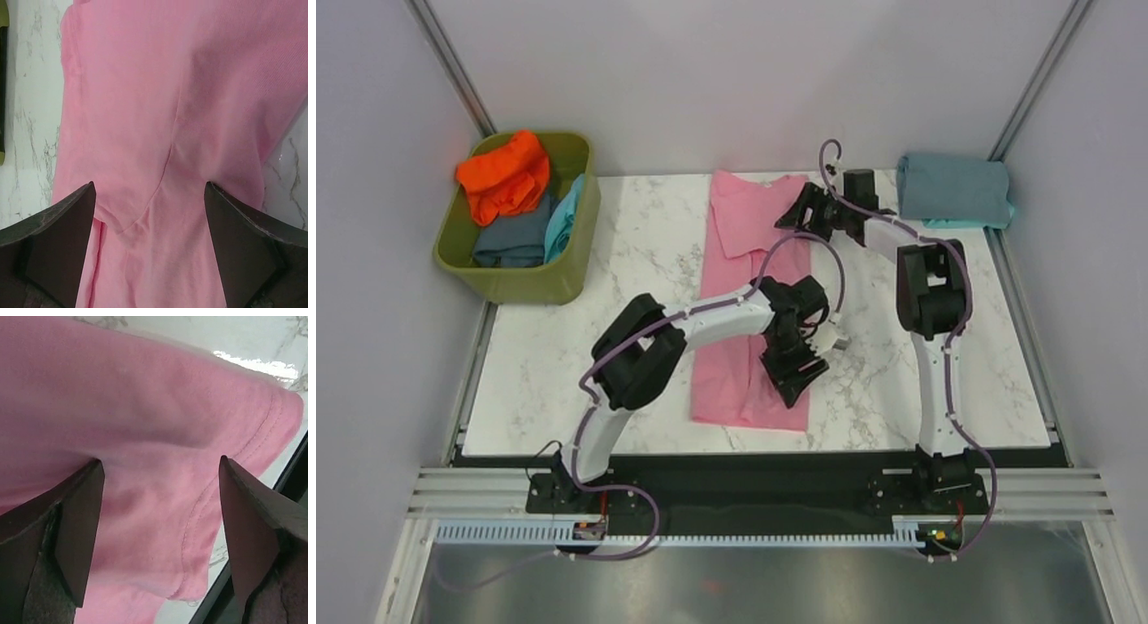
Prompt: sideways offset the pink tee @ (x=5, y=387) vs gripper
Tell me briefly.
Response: Laterally, the pink tee @ (x=5, y=387) lies away from the gripper tips by 4.7 centimetres left.

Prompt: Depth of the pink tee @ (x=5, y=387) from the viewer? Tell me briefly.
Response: The pink tee @ (x=5, y=387) has a depth from the camera of 10.9 centimetres.

